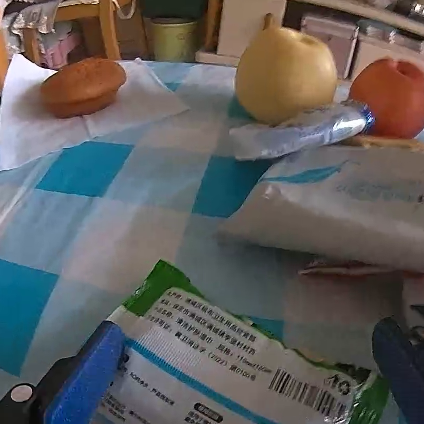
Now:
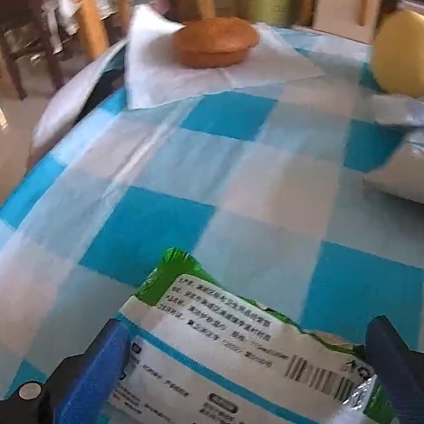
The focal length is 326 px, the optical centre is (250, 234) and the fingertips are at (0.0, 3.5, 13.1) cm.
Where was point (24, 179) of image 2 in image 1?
out of view
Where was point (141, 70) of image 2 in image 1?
[11, 126]
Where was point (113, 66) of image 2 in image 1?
out of view
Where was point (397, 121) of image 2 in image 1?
[251, 156]
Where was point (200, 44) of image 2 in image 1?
[62, 92]
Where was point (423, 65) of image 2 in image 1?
[286, 86]
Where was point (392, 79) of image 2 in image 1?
[257, 105]
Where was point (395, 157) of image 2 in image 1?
[248, 199]
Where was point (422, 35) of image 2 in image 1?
[285, 52]
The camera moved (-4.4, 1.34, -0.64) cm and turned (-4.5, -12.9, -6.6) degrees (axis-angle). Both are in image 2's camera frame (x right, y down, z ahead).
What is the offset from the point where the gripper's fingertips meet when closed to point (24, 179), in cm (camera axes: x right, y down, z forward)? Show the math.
Same point in image 1: out of view, so can't triangulate
Estimated depth ≈ 17.4 cm
Right of the camera ≈ -14.9 cm
Down from the camera ≈ -3.6 cm
From the fingertips = (right, down, depth) - fingertips = (-14.9, -3.6, 17.4) - (0.0, 3.5, 13.1) = (-14.9, -7.1, 4.3) cm
Between the fingers? no
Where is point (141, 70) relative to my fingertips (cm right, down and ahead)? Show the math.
Same point in image 1: (11, 126)
Lens distortion: too large to triangulate
Estimated depth ≈ 24.5 cm
Right of the camera ≈ -9.5 cm
Down from the camera ≈ -14.2 cm
From the fingertips = (right, down, depth) - fingertips = (-9.5, -14.2, 24.5) - (0.0, 3.5, 13.1) = (-9.5, -17.7, 11.4) cm
Between the fingers? no
